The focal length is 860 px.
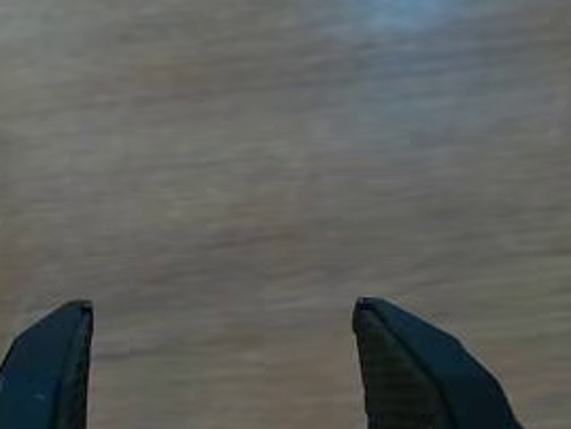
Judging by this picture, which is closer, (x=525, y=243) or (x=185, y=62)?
(x=525, y=243)

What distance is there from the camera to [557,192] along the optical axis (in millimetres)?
189

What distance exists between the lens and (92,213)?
20.8 centimetres

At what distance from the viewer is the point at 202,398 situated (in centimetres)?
16.7

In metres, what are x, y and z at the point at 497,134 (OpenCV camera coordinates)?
(0.046, -0.018, 0.203)

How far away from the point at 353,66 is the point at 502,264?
0.075 m

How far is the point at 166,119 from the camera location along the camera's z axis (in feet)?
0.750

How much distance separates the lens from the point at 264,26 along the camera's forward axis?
0.250m

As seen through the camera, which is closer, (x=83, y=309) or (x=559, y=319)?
(x=83, y=309)

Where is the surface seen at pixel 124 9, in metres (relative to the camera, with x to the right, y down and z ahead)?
(-0.052, -0.066, 0.273)

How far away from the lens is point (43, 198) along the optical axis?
0.215m

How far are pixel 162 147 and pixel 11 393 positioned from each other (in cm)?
14.4

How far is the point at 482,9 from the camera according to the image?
23.8cm

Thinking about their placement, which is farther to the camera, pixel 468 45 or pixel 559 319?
pixel 468 45

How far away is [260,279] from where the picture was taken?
18.5 cm

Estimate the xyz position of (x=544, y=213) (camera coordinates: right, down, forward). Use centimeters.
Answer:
(5.1, 0.0, 18.6)

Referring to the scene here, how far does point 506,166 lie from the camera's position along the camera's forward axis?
0.196 m

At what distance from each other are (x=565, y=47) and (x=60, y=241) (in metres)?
0.129

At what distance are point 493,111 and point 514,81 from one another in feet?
0.037

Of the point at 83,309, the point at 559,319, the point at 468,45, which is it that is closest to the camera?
the point at 83,309

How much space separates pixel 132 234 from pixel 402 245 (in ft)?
0.201

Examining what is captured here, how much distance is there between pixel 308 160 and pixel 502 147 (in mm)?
42

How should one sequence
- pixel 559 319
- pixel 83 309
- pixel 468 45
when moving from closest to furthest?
1. pixel 83 309
2. pixel 559 319
3. pixel 468 45
